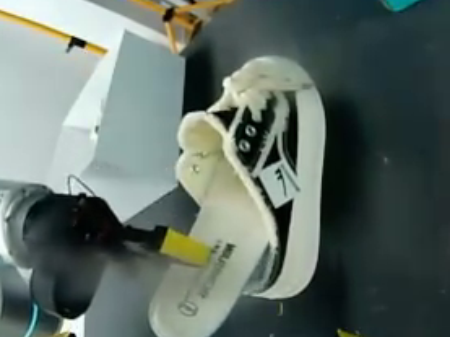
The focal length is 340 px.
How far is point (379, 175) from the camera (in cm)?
26.0
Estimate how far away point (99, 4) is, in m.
1.832
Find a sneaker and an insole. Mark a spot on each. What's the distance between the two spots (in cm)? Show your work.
Sneaker: at (267, 129), depth ≈ 29.2 cm
Insole: at (195, 297), depth ≈ 27.2 cm
Difference in the image plane ≈ 15.5 cm
Depth difference = 29.2 - 27.2 = 2.0 cm
Total distance = √(difference in the image plane² + depth difference²) = √(15.5² + 2.0²) = 15.6 cm
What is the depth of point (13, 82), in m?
1.518
